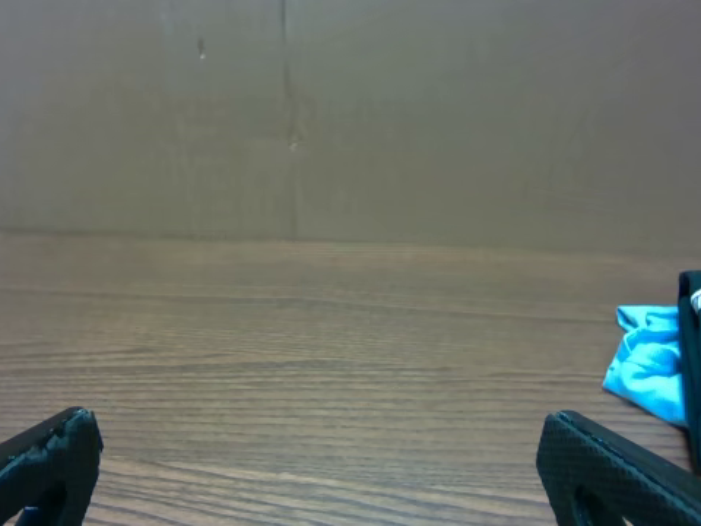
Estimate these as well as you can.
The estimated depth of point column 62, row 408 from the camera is 35 cm.
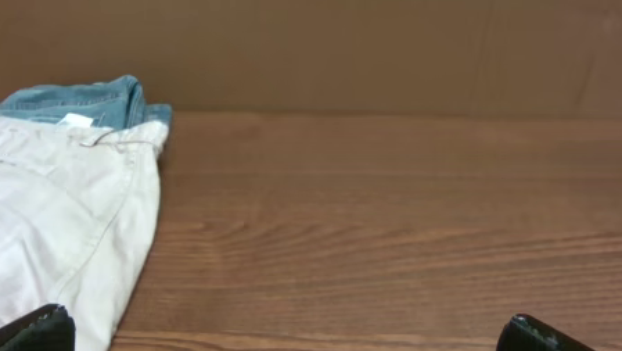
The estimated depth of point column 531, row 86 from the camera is 61 cm.
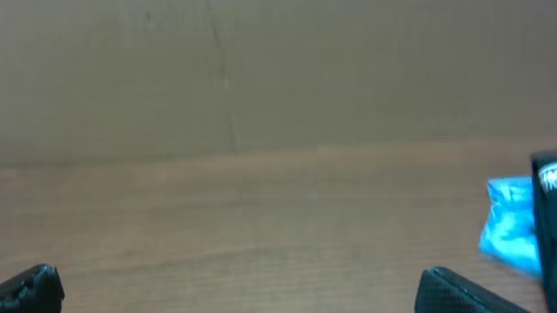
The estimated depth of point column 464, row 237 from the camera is 44 cm.
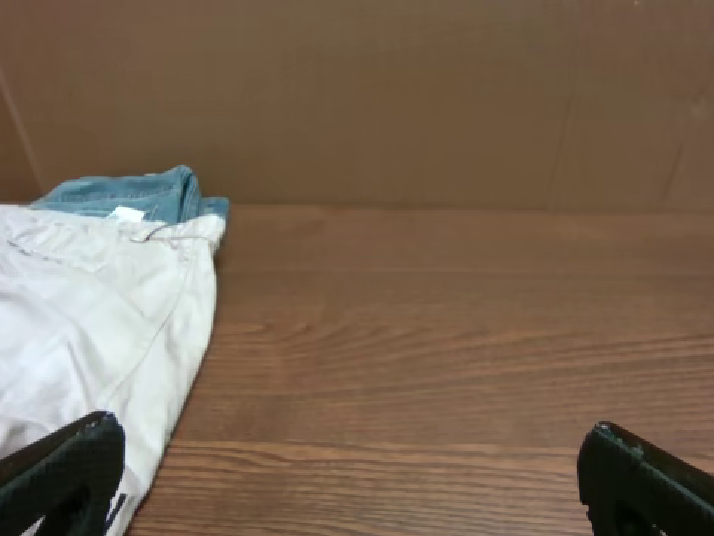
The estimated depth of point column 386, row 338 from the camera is 40 cm.
